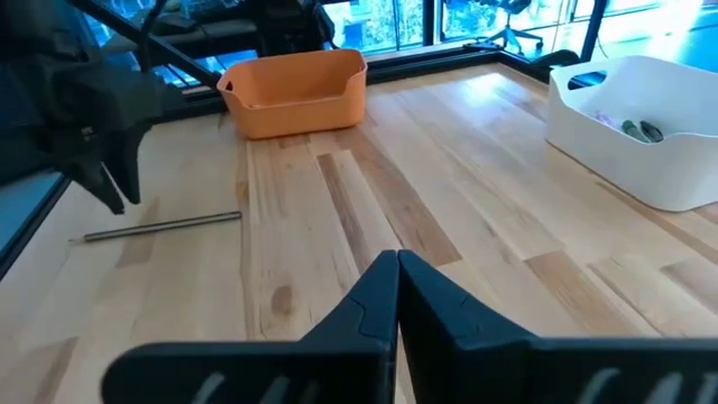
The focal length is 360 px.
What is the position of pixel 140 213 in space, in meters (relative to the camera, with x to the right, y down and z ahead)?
(-0.248, 0.013, 0.399)

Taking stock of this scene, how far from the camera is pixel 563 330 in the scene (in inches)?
9.85

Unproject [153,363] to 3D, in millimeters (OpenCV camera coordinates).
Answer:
(-20, 15, 35)

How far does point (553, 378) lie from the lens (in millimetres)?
35

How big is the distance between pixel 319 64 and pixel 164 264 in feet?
1.315

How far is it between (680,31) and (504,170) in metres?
4.413

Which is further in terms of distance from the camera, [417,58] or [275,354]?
[417,58]

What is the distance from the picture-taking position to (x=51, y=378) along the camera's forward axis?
25.0 cm

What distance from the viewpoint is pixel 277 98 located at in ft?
2.006

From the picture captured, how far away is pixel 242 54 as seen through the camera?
93.3cm

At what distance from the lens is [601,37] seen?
3.495m

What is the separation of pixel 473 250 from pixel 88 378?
30.4 cm

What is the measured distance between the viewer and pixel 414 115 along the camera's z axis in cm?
55.3

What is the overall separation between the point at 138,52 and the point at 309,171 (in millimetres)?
364

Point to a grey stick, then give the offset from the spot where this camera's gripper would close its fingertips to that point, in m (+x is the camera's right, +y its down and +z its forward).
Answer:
(163, 228), offset (-0.219, 0.009, 0.265)

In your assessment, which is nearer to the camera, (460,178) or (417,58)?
(460,178)

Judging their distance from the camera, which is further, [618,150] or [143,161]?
[143,161]

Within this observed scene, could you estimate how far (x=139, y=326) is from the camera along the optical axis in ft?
0.918
